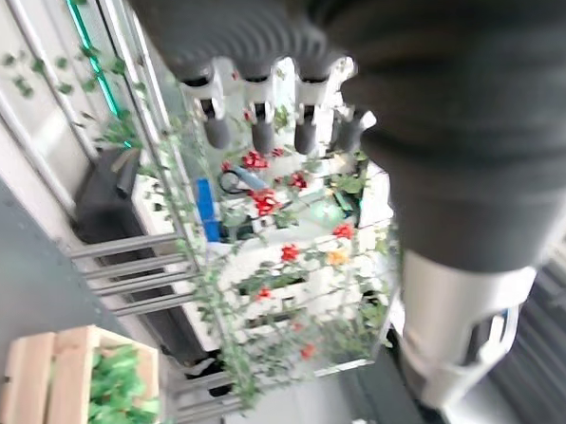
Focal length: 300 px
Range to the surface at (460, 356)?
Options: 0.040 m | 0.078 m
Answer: 0.078 m
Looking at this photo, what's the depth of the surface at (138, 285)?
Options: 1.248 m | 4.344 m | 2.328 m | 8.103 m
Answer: 1.248 m
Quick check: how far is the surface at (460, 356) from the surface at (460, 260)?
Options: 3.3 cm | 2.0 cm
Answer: 3.3 cm
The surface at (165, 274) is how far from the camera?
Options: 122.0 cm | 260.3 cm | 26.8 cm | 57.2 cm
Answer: 122.0 cm
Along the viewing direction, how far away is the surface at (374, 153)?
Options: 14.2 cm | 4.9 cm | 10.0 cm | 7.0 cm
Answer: 7.0 cm
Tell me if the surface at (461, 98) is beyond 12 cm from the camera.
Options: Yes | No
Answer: No
